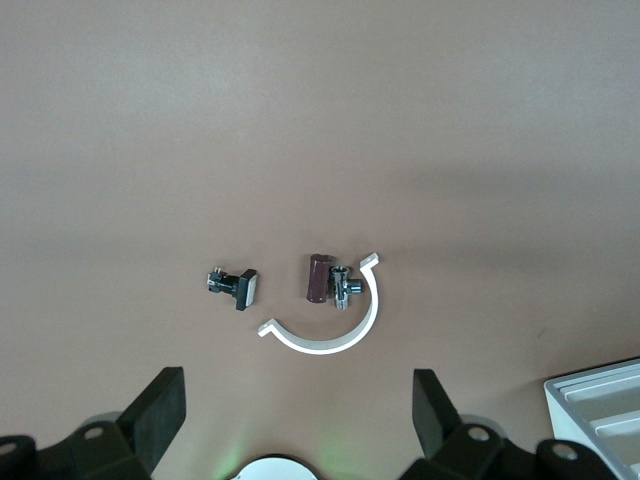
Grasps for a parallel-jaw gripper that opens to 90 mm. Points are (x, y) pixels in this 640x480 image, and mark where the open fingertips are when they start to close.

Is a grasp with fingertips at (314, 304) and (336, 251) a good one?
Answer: Yes

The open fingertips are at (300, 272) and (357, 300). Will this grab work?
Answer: Yes

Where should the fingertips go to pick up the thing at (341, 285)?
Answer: [[319, 307], [342, 250]]

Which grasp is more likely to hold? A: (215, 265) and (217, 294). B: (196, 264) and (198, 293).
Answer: A

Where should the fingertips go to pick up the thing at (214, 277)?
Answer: [[234, 307], [241, 261]]

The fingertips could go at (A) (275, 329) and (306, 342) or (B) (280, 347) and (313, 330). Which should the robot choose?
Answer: B

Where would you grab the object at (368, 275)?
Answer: [[337, 321], [357, 351]]

